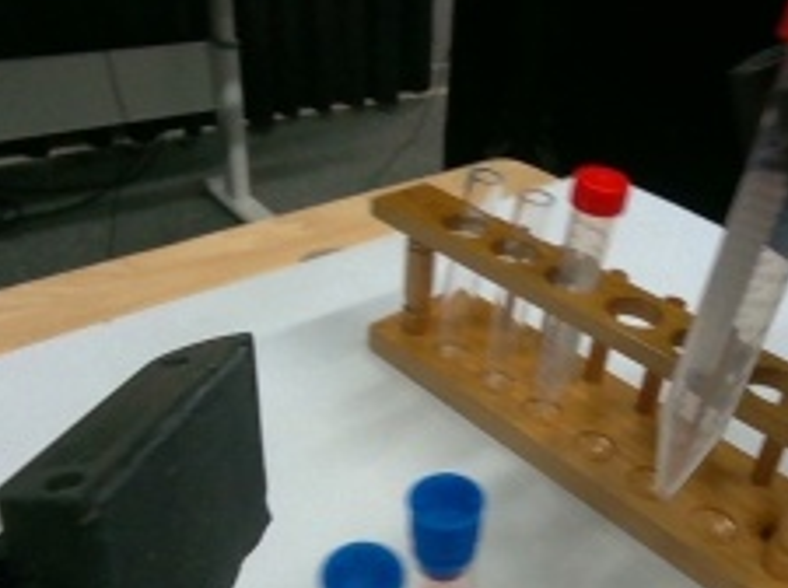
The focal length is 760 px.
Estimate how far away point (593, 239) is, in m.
0.284
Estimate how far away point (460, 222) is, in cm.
33.9
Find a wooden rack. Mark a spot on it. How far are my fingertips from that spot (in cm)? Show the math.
Where the fingertips would meet: at (563, 395), depth: about 11.2 cm
Wooden rack: at (754, 533), depth: about 29.8 cm
Forward = object depth - fingertip depth = 29.8 - 11.2 = 18.6 cm
Right of the fingertips: about 9.3 cm
Down from the fingertips: about 6.6 cm
Total distance = sqrt(forward^2 + right^2 + down^2) = sqrt(18.6^2 + 9.3^2 + 6.6^2) = 21.8 cm
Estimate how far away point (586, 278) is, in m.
0.296
